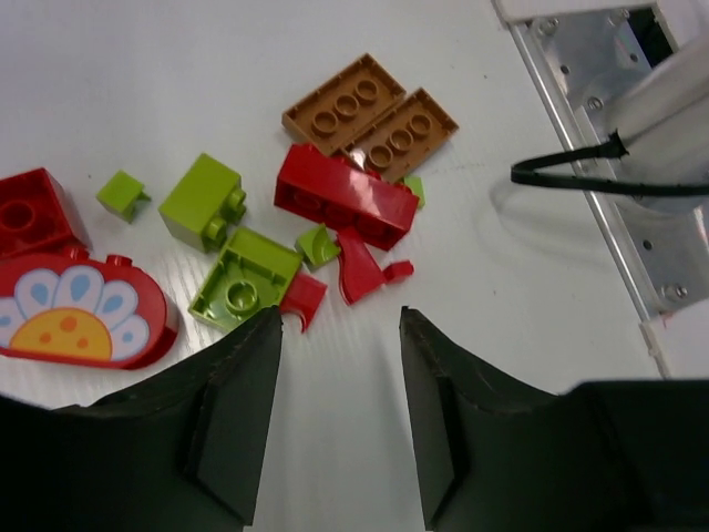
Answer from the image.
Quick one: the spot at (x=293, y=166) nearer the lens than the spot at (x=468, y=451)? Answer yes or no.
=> No.
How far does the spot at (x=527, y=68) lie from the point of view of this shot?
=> 27.9 centimetres.
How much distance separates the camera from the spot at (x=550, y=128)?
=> 27.1 centimetres.
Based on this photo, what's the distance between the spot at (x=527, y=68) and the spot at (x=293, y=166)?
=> 18.5 centimetres.
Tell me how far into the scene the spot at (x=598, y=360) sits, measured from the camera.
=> 23.6 centimetres.
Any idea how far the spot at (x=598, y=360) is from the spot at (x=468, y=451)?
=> 21.0 centimetres.
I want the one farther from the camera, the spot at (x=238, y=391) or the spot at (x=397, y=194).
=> The spot at (x=397, y=194).
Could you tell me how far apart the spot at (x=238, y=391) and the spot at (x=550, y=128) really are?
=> 25.5 centimetres.
